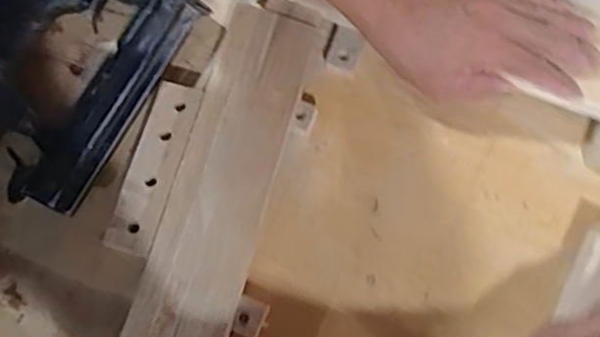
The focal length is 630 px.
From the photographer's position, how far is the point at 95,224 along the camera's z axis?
21.29 inches

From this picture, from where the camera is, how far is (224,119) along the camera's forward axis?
51.6 cm

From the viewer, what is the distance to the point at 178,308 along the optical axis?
0.476 m

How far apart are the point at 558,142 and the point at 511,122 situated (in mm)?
42

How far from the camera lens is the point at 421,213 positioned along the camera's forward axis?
1.708ft

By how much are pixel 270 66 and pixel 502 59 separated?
0.610 feet

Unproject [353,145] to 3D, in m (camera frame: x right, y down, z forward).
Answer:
(0.046, -0.020, 0.538)

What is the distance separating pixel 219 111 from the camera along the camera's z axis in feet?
1.701

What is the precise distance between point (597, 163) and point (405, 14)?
210 mm

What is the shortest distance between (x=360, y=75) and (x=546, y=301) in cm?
24.2

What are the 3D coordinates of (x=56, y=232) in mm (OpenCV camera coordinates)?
(-197, 51, 540)

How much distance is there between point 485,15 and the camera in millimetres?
464

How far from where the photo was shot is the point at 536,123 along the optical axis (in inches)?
20.76

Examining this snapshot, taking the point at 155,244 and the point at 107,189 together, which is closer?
the point at 155,244

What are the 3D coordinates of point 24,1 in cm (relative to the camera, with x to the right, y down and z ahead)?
(-22.6, -13.8, 54.0)

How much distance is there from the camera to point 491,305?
1.639ft

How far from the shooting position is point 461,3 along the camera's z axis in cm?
47.0

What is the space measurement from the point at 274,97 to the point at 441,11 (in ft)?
0.489

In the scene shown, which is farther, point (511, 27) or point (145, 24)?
point (145, 24)

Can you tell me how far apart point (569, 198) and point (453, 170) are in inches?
3.95
